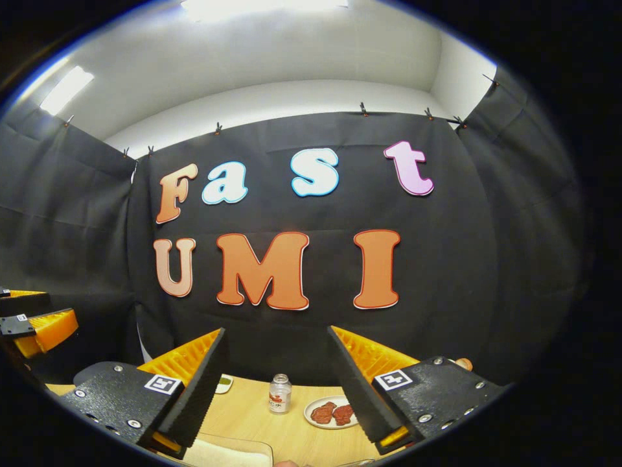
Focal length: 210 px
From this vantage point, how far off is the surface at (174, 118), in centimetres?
about 141.6 cm

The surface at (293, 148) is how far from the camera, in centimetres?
about 91.3 cm

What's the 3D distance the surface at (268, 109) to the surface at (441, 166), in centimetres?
about 130.1 cm

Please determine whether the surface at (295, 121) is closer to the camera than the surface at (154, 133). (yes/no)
yes

